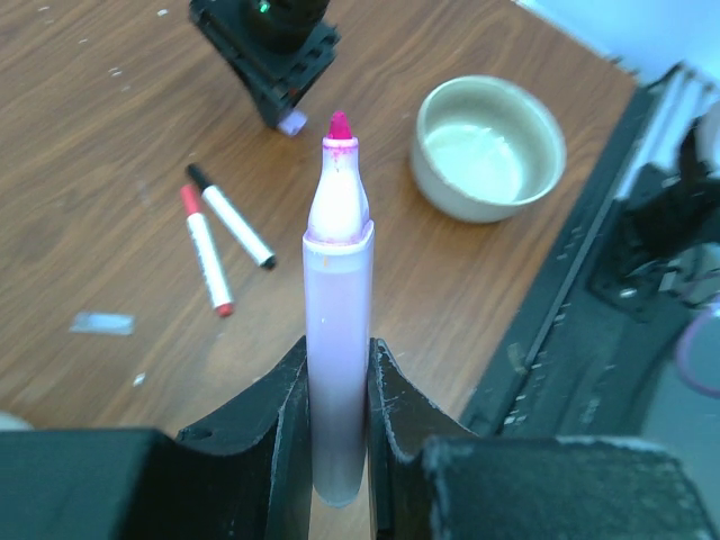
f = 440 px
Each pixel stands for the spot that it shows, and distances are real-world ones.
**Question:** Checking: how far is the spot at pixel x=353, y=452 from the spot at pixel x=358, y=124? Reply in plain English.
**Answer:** 39.7 cm or so.

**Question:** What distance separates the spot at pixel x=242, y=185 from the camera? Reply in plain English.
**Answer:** Depth: 40.8 cm.

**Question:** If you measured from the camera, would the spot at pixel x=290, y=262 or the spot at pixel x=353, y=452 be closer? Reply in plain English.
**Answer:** It looks like the spot at pixel x=353, y=452 is nearer.

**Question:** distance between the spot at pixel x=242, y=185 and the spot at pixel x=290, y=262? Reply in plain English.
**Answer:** Straight line: 8.9 cm.

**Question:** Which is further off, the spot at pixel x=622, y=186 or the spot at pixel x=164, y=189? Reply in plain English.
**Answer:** It would be the spot at pixel x=622, y=186.

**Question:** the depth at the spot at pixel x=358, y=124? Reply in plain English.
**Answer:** Depth: 45.9 cm.

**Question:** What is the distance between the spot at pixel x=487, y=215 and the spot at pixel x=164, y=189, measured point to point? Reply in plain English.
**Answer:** Close to 29.4 cm.

